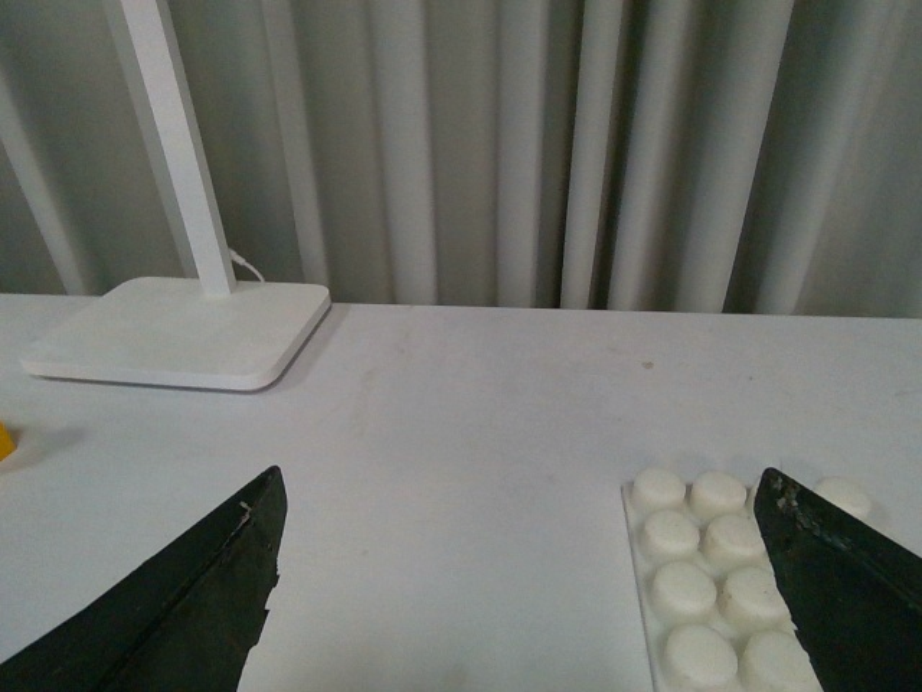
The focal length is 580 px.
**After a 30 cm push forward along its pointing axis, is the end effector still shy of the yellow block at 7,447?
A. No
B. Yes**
A

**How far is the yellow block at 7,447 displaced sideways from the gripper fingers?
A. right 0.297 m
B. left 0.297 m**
B

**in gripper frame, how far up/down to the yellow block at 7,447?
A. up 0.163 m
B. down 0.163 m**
B

